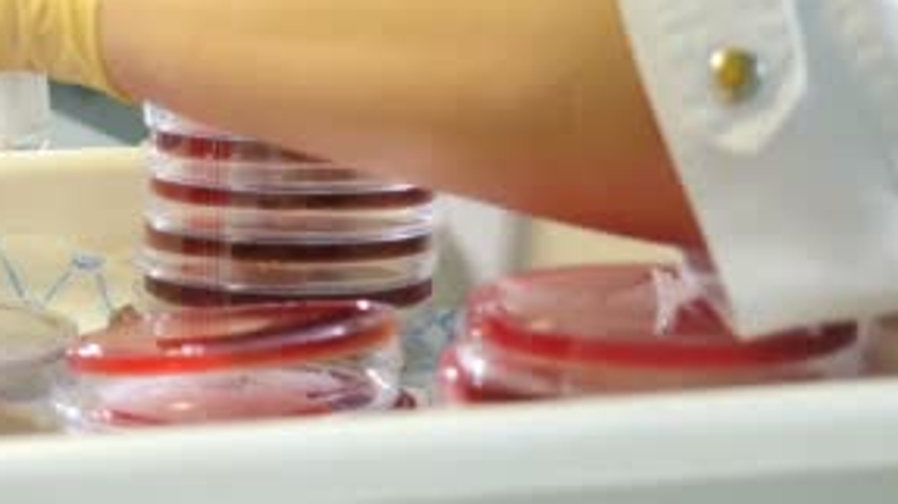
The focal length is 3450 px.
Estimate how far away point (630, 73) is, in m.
0.831
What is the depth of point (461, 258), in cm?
109.4
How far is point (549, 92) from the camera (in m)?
0.838
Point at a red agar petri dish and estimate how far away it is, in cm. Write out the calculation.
Pixel: (621, 339)
Edges: (464, 336), (858, 345)
Apparent size = √((858 - 464)² + (345 - 336)²) = 394 px
Actual size ≈ 9.5 cm
Depth = focal length · actual size / apparent size = 3450 · 9.5 / 394 = 83.2 cm
